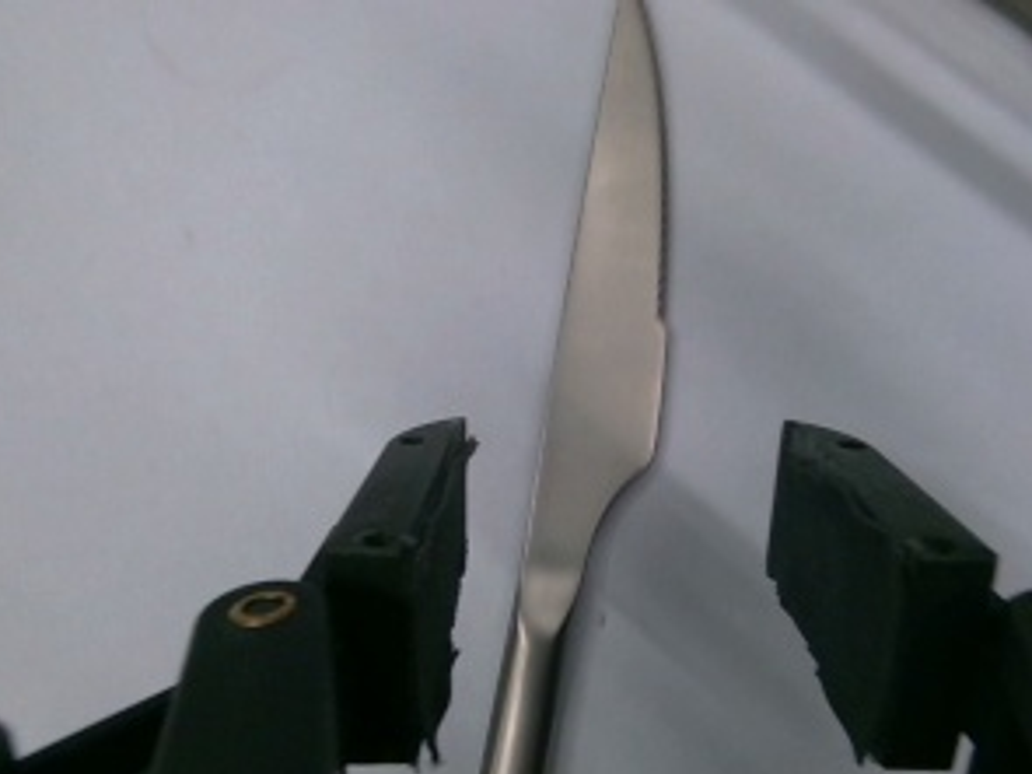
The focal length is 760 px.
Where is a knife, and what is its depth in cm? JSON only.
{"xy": [592, 436], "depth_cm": 14.1}
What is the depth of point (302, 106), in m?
0.154
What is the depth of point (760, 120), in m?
0.148
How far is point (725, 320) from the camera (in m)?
0.143
